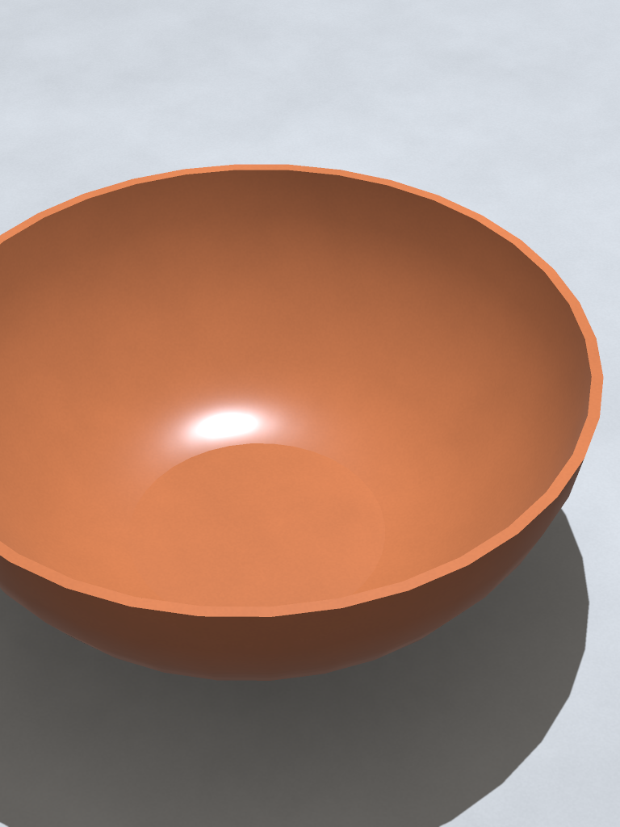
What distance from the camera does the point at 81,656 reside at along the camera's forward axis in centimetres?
45.2

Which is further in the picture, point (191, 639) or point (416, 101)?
point (416, 101)

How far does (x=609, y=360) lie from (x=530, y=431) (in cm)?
8.8

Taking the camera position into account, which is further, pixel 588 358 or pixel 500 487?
pixel 500 487

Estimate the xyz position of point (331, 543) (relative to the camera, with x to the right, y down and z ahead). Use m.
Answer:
(0.006, 0.036, 0.477)

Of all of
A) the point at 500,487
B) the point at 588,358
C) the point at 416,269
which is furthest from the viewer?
the point at 416,269

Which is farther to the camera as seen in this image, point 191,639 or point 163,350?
point 163,350

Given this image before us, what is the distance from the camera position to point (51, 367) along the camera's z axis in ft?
1.626

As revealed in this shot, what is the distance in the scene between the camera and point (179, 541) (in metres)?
0.478

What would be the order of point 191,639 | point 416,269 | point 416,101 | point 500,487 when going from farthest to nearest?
1. point 416,101
2. point 416,269
3. point 500,487
4. point 191,639

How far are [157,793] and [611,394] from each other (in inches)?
7.89

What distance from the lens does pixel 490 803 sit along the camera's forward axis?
0.416 metres

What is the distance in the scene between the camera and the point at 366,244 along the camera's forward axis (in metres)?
0.509

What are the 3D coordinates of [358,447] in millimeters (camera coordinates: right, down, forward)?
(15, 10, 505)

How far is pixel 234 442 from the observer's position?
50.9 centimetres

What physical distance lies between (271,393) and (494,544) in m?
0.145

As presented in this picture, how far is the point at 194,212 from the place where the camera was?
0.510m

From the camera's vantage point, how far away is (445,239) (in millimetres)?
495

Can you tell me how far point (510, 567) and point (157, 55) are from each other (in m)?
0.356

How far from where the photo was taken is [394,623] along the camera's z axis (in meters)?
0.387

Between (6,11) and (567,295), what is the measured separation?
356 mm

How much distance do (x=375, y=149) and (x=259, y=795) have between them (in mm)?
296

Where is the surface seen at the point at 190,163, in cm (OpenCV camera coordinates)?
(-4.4, -9.3, 63.1)
